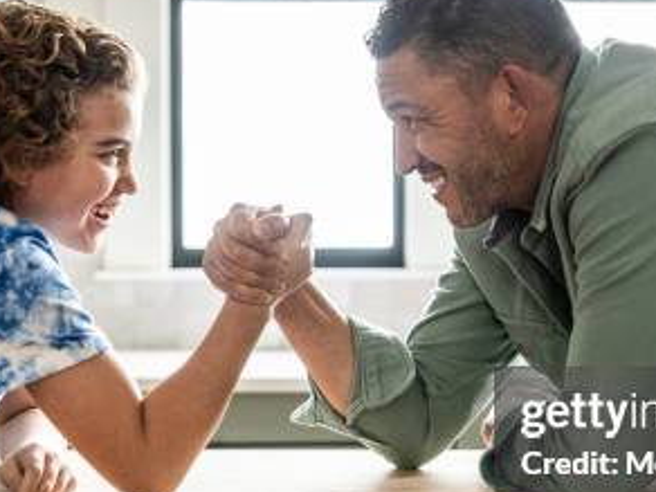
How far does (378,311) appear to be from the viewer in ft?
12.3

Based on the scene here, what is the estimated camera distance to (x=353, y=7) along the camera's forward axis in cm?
392

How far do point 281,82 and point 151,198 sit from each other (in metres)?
0.57

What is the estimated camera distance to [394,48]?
141 centimetres

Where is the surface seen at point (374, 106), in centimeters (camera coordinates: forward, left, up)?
(395, -15, 45)

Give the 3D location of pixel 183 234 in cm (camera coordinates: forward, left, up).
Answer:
(396, 46, 4)

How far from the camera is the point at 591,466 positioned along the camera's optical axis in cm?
118

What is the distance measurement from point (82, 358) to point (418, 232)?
2.65 metres

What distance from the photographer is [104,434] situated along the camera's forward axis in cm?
119

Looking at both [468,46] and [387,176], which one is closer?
[468,46]

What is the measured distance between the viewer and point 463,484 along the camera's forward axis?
135 centimetres

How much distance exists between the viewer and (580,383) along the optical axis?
119 centimetres

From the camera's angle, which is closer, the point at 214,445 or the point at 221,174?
the point at 214,445

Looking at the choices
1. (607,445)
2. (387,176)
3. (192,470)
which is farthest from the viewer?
(387,176)

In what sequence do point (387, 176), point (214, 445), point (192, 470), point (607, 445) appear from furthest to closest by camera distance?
point (387, 176) > point (214, 445) > point (192, 470) > point (607, 445)

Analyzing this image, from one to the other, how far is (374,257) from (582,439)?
2.76 m

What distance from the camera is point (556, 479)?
121cm

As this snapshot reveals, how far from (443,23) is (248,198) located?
2668 mm

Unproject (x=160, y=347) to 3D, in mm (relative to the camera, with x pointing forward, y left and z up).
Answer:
(3718, 504, -305)

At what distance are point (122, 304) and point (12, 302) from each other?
2558 millimetres

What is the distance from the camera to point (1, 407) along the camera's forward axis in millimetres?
1516

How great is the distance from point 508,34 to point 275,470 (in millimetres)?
559

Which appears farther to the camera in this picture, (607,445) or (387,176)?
(387,176)
